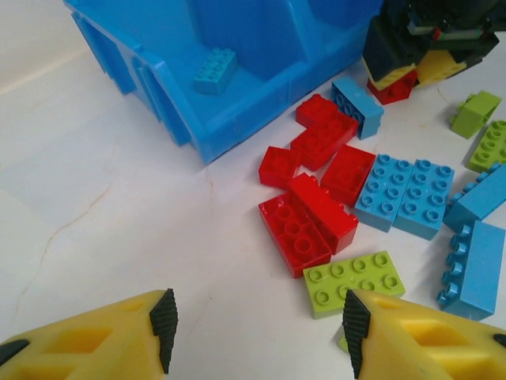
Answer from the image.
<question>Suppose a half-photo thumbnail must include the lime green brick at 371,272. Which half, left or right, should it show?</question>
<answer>right</answer>
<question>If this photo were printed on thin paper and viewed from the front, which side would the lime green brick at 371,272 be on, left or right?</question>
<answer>right</answer>
